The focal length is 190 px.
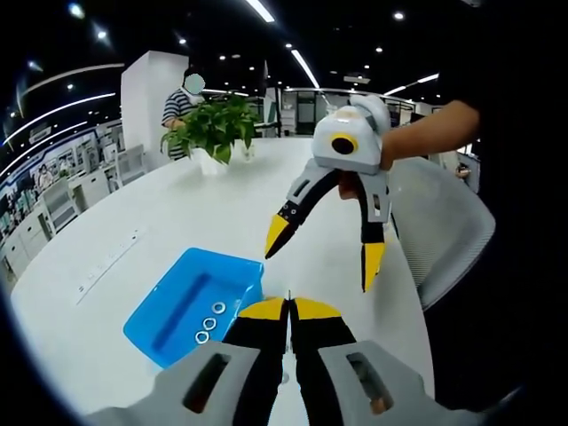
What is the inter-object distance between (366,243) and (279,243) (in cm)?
9.5

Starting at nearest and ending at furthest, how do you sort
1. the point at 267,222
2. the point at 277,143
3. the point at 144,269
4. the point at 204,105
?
1. the point at 144,269
2. the point at 267,222
3. the point at 204,105
4. the point at 277,143

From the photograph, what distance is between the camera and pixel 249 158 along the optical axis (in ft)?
2.870

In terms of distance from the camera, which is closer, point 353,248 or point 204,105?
point 353,248

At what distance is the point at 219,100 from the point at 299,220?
2.270 ft

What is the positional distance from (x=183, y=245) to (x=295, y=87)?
6373 mm

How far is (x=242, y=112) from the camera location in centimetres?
63.4

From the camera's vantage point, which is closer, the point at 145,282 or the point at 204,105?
the point at 145,282

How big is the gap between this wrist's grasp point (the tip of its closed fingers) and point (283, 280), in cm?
15.7

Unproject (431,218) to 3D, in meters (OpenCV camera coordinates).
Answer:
(0.292, 0.012, 0.299)

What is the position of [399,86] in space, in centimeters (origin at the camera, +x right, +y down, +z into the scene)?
(339.9, -383.9, 394.8)

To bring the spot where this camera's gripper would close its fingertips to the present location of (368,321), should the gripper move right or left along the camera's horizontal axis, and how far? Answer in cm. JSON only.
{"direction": "right", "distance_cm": 10.0}

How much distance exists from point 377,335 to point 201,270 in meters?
0.264

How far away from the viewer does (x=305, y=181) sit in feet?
0.714

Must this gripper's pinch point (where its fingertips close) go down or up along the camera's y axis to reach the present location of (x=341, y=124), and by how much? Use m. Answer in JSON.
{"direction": "up", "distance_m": 0.142}

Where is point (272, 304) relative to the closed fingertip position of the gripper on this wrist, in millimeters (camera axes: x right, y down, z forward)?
(-12, -7, -19)

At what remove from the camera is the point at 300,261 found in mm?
304

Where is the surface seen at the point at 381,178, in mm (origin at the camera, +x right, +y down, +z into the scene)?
(106, -39, 191)

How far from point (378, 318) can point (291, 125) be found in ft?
20.479

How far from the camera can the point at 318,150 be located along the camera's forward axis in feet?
0.635

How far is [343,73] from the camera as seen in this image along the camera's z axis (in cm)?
403.3

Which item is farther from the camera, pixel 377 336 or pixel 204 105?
pixel 204 105

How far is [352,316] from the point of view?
0.206m

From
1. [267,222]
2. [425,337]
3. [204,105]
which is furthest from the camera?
[204,105]

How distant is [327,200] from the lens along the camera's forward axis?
1.661ft

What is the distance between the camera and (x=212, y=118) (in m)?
0.568

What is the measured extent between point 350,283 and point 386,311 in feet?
0.239
